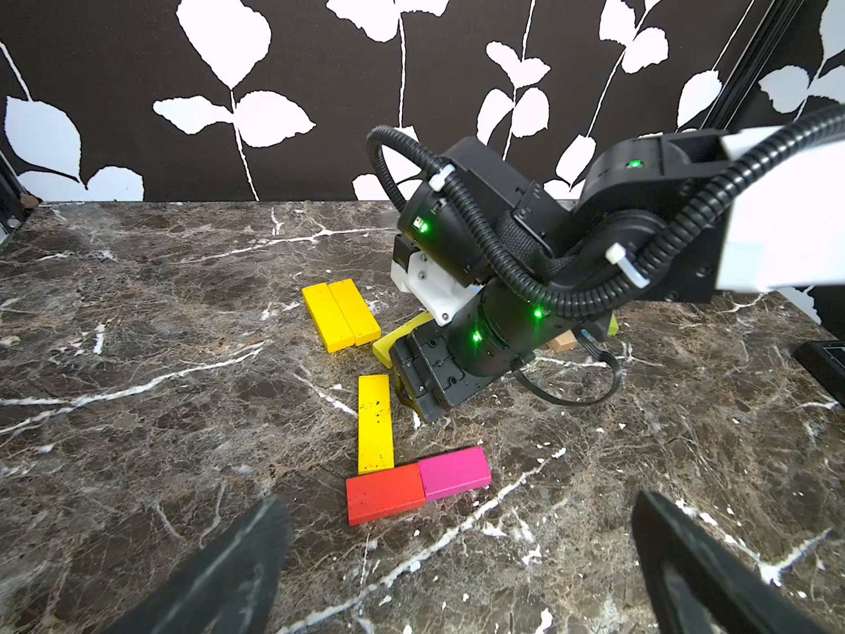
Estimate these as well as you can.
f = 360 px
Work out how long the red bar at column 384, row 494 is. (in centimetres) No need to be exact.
~6 centimetres
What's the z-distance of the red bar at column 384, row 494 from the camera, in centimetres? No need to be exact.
~28 centimetres
